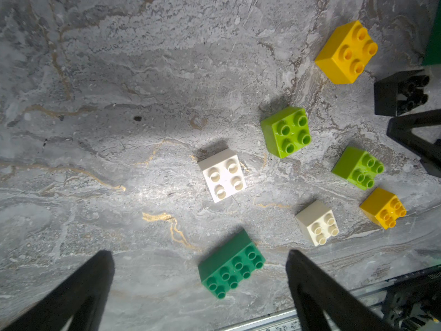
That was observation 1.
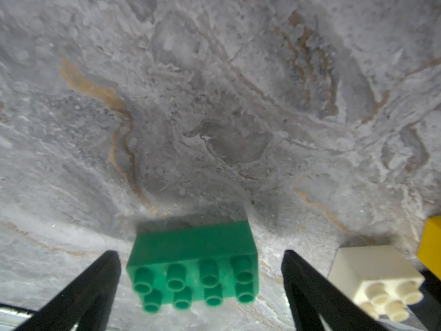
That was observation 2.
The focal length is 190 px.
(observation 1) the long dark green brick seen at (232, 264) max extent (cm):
6.4
